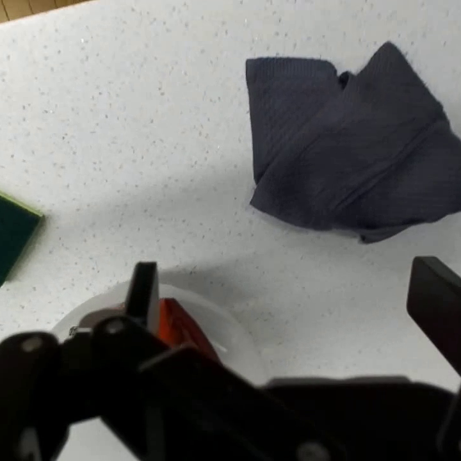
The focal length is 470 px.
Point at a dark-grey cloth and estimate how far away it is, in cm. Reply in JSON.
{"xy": [363, 162], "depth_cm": 38.7}
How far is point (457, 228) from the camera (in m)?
0.469
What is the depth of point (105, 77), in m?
0.369
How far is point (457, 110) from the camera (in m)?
0.430
